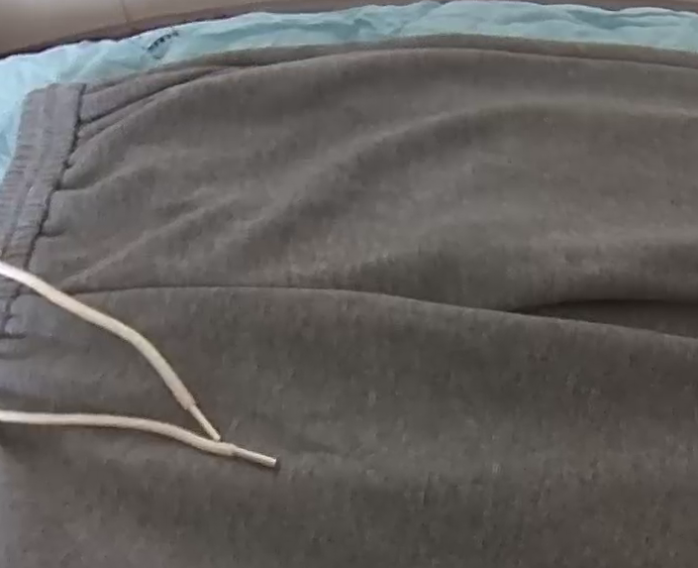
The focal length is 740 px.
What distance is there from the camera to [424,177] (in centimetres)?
41.4

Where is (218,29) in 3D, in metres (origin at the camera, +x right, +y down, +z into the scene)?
(-0.104, -0.204, 0.560)

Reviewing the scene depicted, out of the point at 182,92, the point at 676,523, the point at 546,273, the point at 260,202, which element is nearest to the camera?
the point at 676,523

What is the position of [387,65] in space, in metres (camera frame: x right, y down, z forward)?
(0.024, -0.146, 0.481)

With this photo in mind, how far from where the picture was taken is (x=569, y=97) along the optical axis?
0.456m

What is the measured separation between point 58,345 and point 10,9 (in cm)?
118.6

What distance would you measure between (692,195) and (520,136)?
107mm

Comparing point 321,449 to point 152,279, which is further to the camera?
point 152,279

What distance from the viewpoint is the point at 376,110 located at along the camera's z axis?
1.502ft

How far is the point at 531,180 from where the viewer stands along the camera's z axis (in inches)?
15.88

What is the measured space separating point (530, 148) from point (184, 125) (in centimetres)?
21.9

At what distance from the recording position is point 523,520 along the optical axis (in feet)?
0.955

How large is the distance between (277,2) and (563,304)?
1145 millimetres

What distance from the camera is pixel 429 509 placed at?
299mm

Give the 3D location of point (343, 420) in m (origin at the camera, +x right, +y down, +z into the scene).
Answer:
(-0.003, 0.062, 0.333)

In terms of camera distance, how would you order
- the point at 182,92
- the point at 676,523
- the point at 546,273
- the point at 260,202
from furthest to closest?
the point at 182,92, the point at 260,202, the point at 546,273, the point at 676,523

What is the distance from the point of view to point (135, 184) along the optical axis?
0.444 metres

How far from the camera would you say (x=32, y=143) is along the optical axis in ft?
1.591

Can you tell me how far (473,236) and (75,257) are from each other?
0.747 ft

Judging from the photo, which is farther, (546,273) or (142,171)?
(142,171)

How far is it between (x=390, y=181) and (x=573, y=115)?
127mm

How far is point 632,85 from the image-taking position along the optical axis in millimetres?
464
